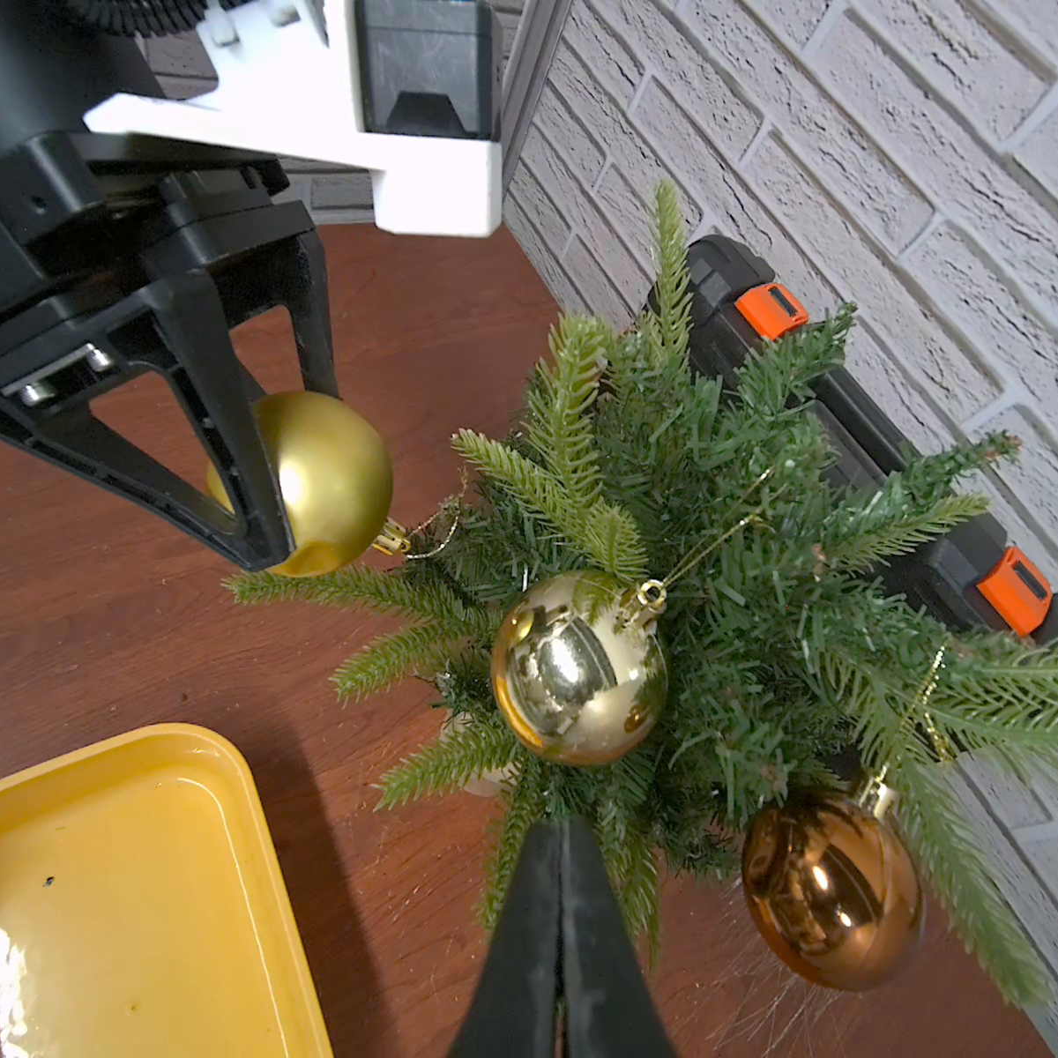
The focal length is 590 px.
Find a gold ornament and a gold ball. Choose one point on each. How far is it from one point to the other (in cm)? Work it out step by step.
Gold ornament: at (835, 901), depth ≈ 16.2 cm
Gold ball: at (577, 651), depth ≈ 17.9 cm
Offset across the image ≈ 9.3 cm
Depth offset = 17.9 - 16.2 = 1.7 cm
Straight-line distance = √(offset across the image² + depth offset²) = √(9.3² + 1.7²) = 9.5 cm
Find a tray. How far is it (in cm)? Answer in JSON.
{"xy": [71, 920], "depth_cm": 33.3}
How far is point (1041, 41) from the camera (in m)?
0.412
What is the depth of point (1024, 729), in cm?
18.8
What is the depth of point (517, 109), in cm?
78.9
